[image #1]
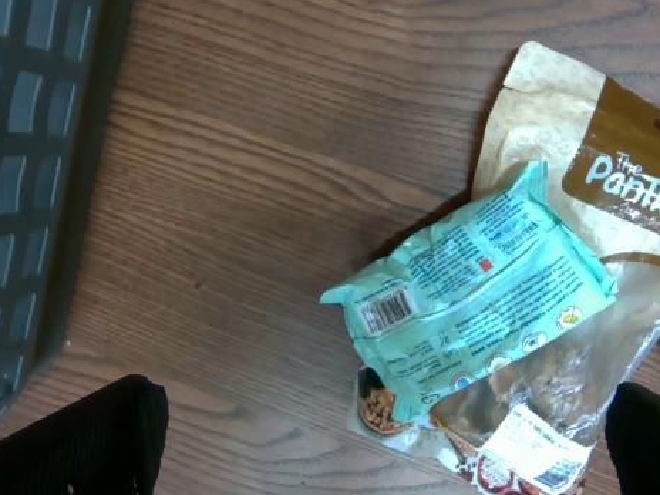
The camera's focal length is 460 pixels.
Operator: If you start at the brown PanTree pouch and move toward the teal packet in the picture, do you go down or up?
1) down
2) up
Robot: 1
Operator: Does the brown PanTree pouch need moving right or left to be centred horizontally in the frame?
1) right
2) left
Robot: 2
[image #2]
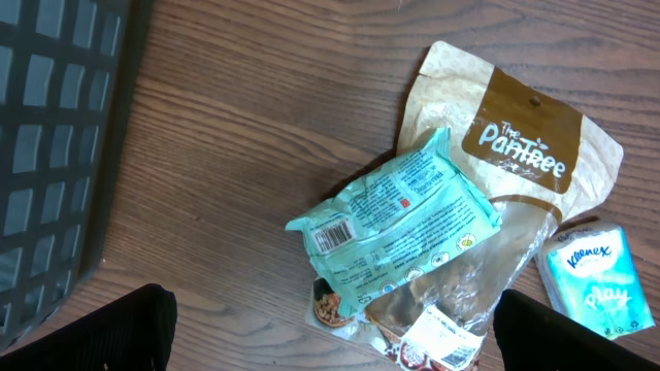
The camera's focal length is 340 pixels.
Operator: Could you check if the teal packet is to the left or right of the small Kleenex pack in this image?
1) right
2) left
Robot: 2
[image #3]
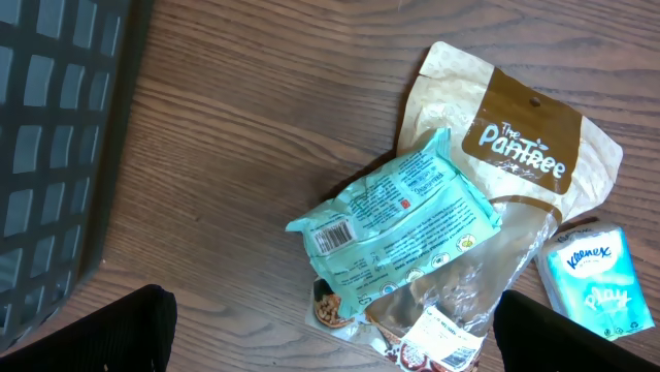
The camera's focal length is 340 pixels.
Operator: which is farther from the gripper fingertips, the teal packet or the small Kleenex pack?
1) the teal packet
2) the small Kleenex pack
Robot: 2
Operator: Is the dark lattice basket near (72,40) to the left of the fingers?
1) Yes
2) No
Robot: 1
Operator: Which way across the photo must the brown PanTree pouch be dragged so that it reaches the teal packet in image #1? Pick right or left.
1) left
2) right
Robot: 1
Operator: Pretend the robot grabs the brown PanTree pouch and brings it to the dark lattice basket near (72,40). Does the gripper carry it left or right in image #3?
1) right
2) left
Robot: 2
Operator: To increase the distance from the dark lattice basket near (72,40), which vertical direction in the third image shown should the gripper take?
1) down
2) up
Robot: 1
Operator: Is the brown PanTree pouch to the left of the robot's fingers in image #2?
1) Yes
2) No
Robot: 2
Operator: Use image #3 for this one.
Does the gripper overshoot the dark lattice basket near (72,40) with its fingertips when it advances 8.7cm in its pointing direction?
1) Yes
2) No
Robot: 2
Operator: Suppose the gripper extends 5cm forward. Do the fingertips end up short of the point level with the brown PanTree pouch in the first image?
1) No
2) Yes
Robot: 2
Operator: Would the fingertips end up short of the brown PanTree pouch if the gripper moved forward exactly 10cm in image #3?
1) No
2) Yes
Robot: 2
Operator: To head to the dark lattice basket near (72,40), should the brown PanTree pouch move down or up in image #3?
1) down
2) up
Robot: 2
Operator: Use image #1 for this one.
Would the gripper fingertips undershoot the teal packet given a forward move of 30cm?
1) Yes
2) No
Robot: 2
